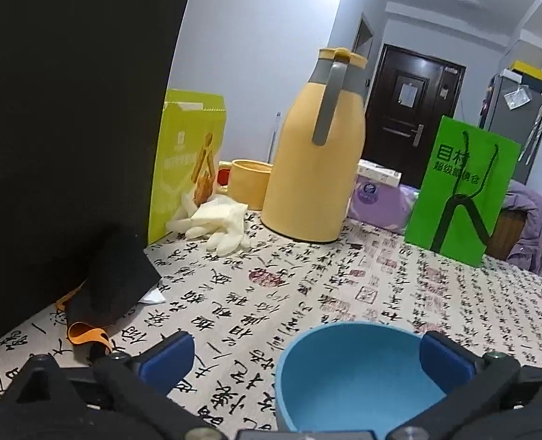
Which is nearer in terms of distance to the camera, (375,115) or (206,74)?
(206,74)

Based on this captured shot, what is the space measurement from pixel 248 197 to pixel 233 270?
262 millimetres

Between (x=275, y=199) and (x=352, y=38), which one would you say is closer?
(x=275, y=199)

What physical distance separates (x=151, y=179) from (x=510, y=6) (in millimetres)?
4198

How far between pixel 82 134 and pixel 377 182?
598mm

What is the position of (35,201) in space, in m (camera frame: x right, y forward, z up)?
(-0.201, 0.253, 0.020)

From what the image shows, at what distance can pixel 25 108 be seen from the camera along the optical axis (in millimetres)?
216

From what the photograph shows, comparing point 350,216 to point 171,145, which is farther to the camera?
point 350,216

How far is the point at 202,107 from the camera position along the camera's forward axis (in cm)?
51.5

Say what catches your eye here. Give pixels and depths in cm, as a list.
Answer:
- calligraphy-print counter [405, 291]: 48.6 cm
- round blue plastic bowl [353, 381]: 25.0 cm
- yellow jug [316, 159]: 54.2 cm
- dark entrance door [408, 121]: 470.6 cm

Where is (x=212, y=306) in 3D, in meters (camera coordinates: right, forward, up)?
(-0.063, 0.364, -0.090)

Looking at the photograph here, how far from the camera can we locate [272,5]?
2.810m

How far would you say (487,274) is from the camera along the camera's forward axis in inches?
24.66

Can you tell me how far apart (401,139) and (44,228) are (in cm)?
511.8

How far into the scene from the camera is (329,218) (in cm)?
58.6

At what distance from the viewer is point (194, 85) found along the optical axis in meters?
3.281

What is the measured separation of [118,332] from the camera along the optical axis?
0.290 m

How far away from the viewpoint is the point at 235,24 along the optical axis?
298.5 centimetres
